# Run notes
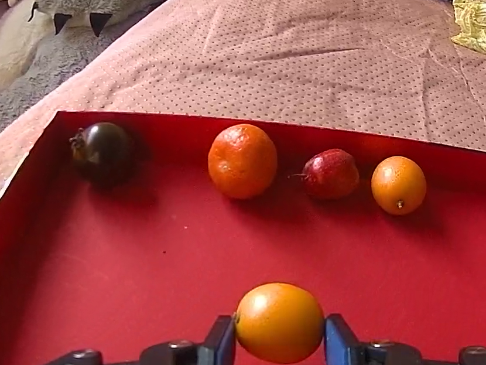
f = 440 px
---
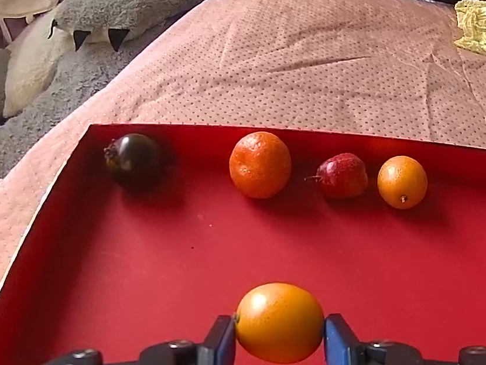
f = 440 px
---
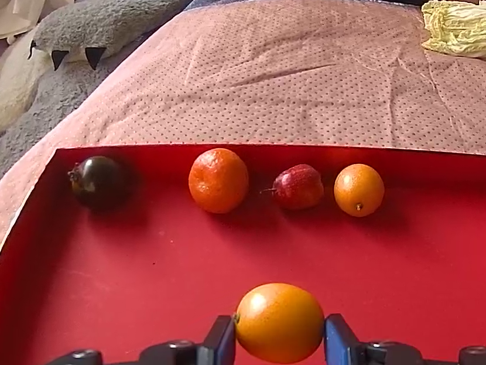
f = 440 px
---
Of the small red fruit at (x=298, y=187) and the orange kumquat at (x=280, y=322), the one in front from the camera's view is the orange kumquat.
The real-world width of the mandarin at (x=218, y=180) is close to 4cm.
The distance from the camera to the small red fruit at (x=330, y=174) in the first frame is 24cm.
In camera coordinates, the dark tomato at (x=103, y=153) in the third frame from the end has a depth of 23cm.
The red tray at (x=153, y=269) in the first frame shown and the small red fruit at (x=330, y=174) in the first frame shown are 11cm apart.
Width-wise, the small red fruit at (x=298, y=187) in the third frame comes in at 3cm.
